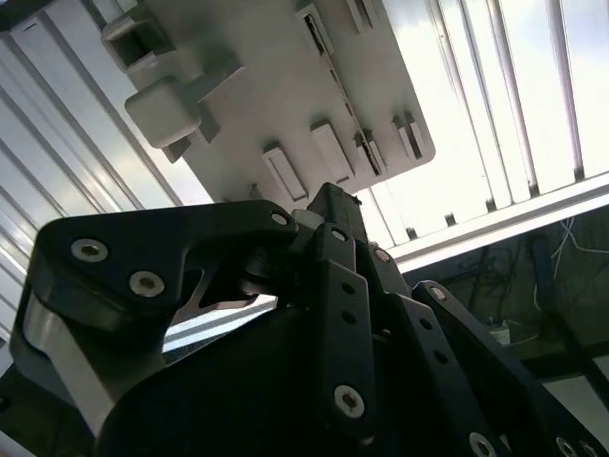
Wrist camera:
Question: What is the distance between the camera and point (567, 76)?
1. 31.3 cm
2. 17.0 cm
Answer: 1

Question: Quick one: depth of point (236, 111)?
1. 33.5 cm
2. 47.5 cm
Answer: 1

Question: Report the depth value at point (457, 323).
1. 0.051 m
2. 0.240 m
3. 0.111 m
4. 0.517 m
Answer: 3

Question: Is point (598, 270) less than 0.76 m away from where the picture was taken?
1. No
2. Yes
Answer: 1

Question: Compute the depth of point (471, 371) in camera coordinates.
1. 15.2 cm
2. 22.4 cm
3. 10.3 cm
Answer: 3

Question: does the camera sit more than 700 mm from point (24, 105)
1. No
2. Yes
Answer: 1

